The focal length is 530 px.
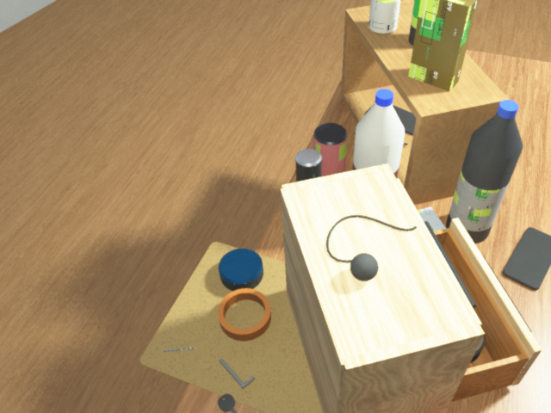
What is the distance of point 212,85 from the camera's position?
9.343 feet

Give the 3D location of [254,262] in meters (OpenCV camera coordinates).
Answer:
(-0.040, 0.108, 1.011)

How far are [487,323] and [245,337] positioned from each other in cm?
40.9

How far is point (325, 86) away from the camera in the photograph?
2.795 m

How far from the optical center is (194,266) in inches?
80.29

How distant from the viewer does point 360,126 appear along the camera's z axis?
3.101ft

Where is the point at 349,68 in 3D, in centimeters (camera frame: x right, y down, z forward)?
(18.7, -35.1, 133.8)

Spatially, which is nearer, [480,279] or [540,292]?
[480,279]

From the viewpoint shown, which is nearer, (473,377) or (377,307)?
(377,307)

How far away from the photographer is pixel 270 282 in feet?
3.347

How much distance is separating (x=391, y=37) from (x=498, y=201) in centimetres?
42.9

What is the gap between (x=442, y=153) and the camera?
1041 mm

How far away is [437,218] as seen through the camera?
1067 millimetres

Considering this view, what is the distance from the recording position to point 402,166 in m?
1.198

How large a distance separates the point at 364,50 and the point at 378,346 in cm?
89.4

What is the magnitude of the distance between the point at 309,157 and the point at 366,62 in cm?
41.8

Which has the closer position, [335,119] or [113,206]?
[335,119]
